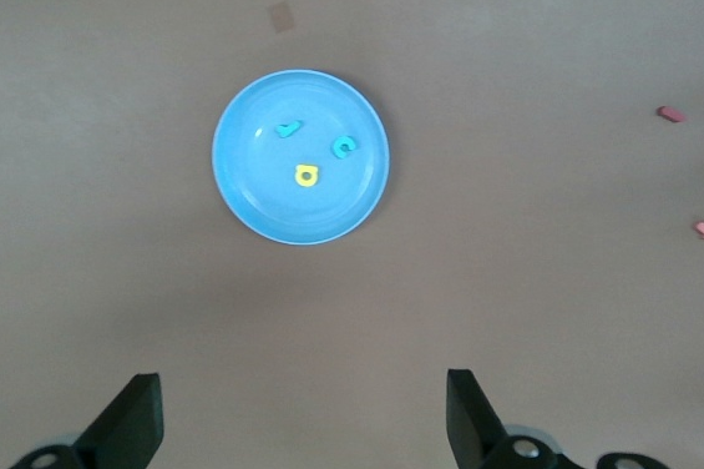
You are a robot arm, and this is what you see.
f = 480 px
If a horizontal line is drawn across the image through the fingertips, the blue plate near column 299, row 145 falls above it.
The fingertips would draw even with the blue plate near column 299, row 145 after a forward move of 0.402 m.
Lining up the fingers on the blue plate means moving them 0.034 m to the left and 0.090 m up.
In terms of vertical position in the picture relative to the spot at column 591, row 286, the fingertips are further down.
